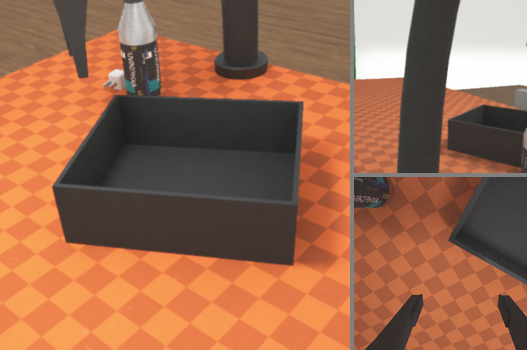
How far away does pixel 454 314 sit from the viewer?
290mm

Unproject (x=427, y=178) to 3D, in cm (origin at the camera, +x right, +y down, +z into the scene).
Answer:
(-1.7, -12.3, 20.8)

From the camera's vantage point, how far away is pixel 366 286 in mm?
292

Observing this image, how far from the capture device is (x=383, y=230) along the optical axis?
9.73 inches

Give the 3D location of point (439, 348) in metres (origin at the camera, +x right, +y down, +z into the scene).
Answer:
(0.001, 0.185, 0.328)

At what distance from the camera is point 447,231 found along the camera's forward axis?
23.2cm

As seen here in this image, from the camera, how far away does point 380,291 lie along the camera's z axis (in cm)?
29.2

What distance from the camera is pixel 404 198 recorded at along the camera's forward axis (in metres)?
0.22

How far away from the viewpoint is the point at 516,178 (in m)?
0.19

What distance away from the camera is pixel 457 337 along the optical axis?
311 mm

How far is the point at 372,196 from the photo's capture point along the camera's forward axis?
0.18 meters

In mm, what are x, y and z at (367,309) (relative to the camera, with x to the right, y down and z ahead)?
(-139, 88, 311)
